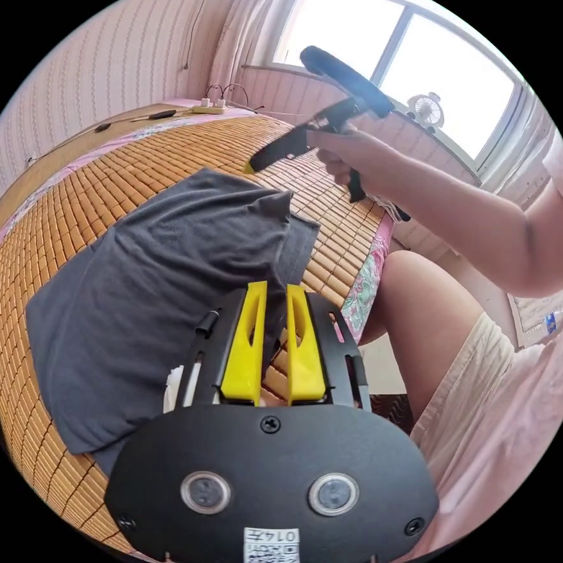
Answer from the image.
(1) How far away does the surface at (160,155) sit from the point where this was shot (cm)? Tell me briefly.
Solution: The surface at (160,155) sits 36.9 cm from the camera.
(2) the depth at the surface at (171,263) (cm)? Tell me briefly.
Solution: The camera is separated from the surface at (171,263) by 21.9 cm.
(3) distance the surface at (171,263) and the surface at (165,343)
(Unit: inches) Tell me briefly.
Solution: The surface at (165,343) lies at a distance from the surface at (171,263) of about 4.3 in.
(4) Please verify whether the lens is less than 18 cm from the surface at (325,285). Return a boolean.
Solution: False
